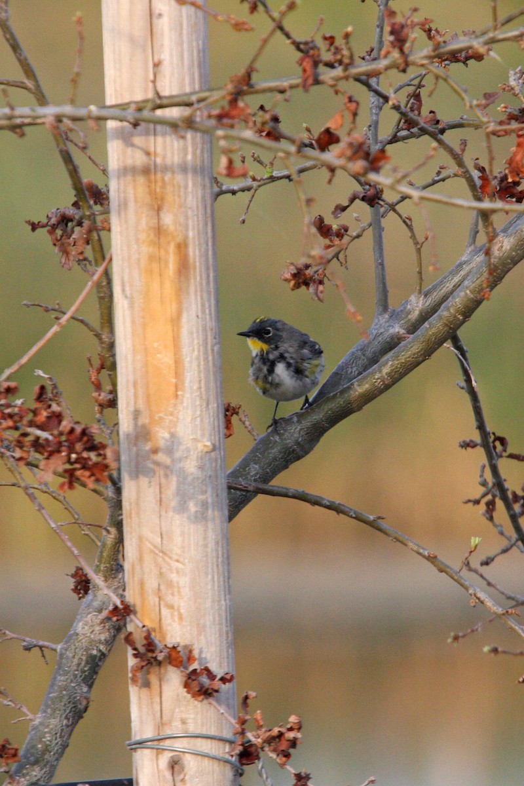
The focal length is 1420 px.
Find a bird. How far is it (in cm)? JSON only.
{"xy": [283, 361], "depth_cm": 125.3}
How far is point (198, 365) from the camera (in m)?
0.620
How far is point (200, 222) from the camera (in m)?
0.619
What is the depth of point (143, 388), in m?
0.622
